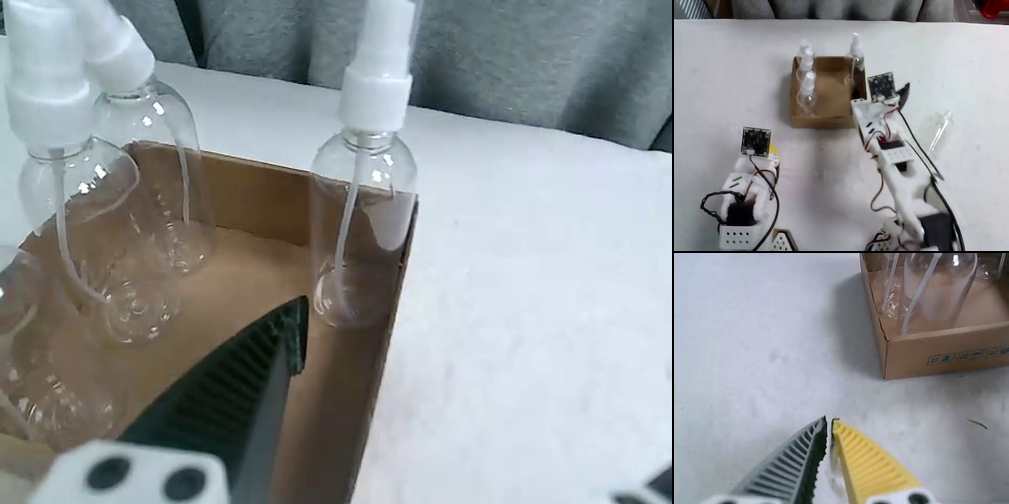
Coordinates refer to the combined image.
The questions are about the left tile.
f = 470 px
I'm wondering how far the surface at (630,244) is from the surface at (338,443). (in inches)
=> about 9.3 inches
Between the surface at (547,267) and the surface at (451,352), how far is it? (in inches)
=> about 3.6 inches
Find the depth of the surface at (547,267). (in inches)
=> about 11.4 inches
